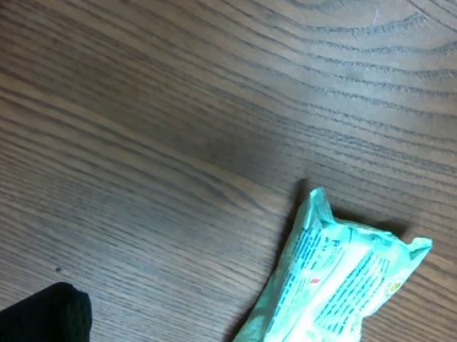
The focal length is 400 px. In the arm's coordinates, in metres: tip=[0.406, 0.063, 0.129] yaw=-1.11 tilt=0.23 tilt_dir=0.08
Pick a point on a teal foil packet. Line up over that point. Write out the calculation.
Teal foil packet: at (347, 265)
Where the gripper would land: (251, 168)
Error right in the picture ≈ 0.049 m
Error up in the picture ≈ -0.047 m
Picture right, in the arm's axes = (cos(yaw), sin(yaw)) = (cos(-1.11), sin(-1.11)) = (0.445, -0.896)
Picture up, in the arm's axes = (-sin(yaw), cos(yaw)) = (0.896, 0.445)
Move = error right × picture right + error up × picture up = 0.049 × (0.445, -0.896) + (-0.047) × (0.896, 0.445) = (-0.020, -0.065) m
Target = tip + move = (0.406, 0.063) + (-0.020, -0.065) = (0.386, -0.002) m
Length of the move = √((-0.020)² + (-0.065)²) = 0.068 m
Lined up to begin with (within 0.02 m)? 0.068 ≥ 0.02, so no
